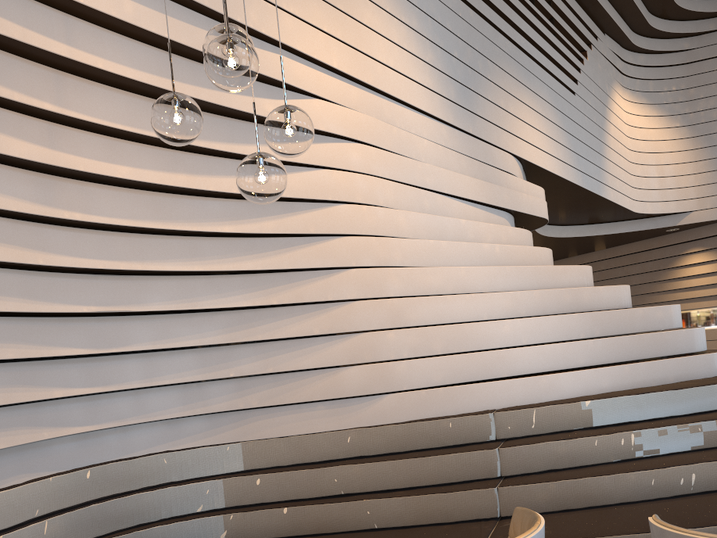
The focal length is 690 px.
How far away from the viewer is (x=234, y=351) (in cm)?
366

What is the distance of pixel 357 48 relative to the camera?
415cm

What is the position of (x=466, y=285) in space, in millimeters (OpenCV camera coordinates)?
(679, 103, 4348)

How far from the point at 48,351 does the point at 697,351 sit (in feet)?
13.6

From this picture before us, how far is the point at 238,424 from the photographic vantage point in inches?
146

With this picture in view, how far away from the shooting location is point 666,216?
34.3 ft

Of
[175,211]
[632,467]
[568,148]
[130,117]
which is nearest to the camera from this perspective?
[130,117]

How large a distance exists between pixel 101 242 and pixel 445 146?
8.90 feet

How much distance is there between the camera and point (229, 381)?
3688mm

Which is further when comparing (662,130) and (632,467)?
(662,130)

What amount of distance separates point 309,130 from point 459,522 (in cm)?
226

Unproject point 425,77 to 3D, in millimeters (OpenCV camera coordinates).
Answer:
(455, -1280, 4844)

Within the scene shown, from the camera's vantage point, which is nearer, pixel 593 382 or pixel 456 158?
pixel 593 382

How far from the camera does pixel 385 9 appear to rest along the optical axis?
14.8ft

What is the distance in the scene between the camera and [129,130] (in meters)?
2.97

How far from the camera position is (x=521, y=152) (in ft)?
20.5

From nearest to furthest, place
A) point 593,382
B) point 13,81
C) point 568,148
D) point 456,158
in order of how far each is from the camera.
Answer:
1. point 13,81
2. point 593,382
3. point 456,158
4. point 568,148

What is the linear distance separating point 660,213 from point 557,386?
7.08 metres

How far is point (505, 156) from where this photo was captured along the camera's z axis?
5.93m

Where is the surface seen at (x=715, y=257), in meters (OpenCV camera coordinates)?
(5.55, -0.17, 10.79)

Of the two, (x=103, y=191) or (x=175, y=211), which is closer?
(x=103, y=191)

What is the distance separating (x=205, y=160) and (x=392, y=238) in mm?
1226

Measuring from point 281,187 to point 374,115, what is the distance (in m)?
2.08
